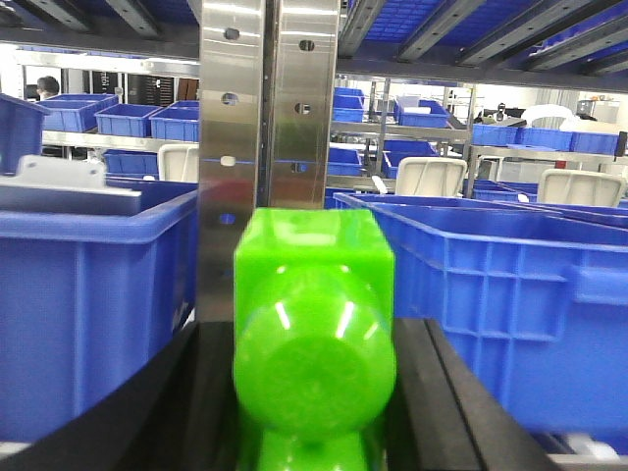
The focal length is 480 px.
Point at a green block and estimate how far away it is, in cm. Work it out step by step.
Location: (314, 284)
Opposite edges: (234, 339), (392, 339)
Size in pixels = 392 - 234 = 158 px
Real size ~ 2.8 cm
Distance from the camera = focal length * real size / size in pixels = 480 * 2.8 / 158 = 8.5 cm
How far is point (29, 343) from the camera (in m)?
0.313
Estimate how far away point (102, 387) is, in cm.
34.4
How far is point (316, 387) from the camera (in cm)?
8.0
